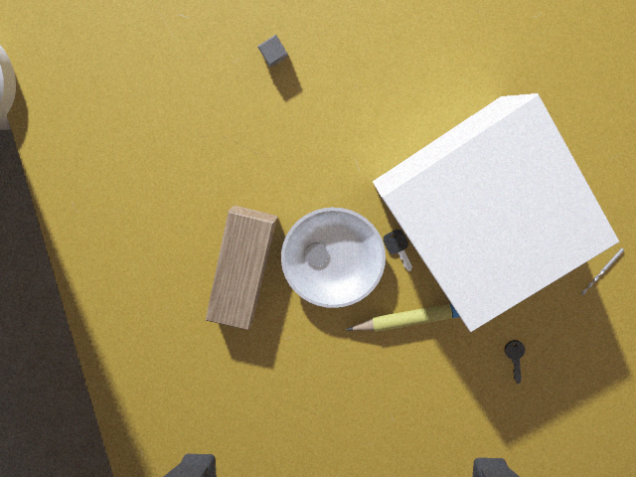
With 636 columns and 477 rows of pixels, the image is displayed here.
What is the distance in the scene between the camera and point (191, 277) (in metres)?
0.495

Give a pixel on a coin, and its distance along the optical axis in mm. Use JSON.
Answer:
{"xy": [316, 254], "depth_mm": 479}

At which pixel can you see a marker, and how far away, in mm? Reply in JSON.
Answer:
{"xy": [407, 318], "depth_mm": 485}

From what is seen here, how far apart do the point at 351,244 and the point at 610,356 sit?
285 millimetres

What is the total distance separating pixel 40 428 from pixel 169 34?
1.576 feet

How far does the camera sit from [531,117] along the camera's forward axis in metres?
0.368

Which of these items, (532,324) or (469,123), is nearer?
(469,123)

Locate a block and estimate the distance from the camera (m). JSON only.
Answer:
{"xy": [240, 267], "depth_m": 0.460}

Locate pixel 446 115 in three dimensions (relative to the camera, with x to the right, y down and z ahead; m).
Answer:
(0.114, -0.108, 0.453)

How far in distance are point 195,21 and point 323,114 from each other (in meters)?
0.131

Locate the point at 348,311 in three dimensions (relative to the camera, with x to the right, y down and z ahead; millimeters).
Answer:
(30, 71, 499)

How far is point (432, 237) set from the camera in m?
0.391

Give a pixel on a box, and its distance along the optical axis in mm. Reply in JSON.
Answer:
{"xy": [497, 208], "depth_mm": 384}

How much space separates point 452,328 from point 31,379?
1.603ft

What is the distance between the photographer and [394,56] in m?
0.442

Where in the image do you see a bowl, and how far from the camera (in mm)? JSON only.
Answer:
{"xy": [344, 260], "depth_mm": 483}

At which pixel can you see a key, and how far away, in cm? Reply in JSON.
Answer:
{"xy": [397, 245], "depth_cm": 47.9}

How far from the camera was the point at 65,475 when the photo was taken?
0.661 metres

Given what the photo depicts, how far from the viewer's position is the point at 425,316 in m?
0.484

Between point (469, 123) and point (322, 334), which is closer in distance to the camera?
point (469, 123)

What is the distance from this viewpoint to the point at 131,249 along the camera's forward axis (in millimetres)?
490

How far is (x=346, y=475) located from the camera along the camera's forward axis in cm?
54.3
